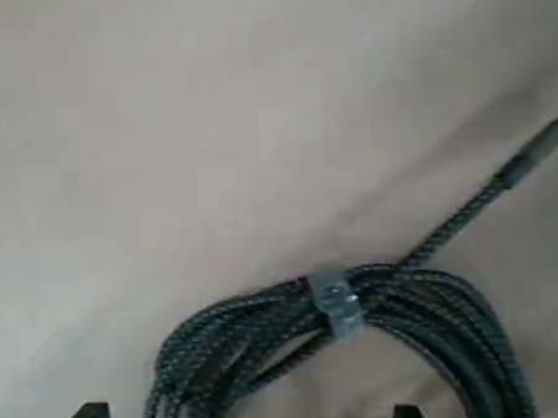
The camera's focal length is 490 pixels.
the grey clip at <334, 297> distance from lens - 6.6 inches
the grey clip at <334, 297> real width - 0.5 inches
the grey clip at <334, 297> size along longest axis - 1.0 inches
